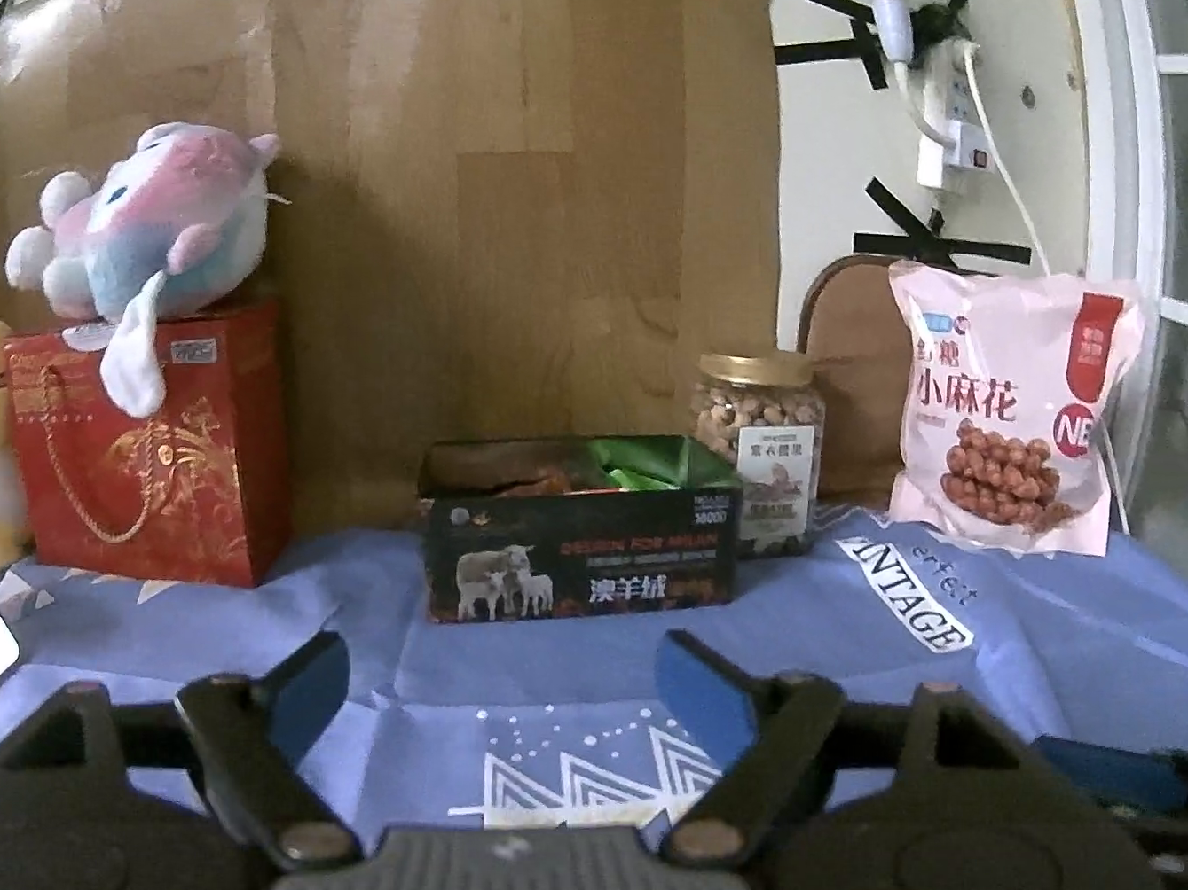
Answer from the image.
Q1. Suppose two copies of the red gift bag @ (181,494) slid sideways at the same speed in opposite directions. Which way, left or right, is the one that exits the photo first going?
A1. left

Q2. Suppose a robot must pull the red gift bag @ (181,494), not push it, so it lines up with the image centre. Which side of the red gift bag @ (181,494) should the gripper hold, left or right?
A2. right

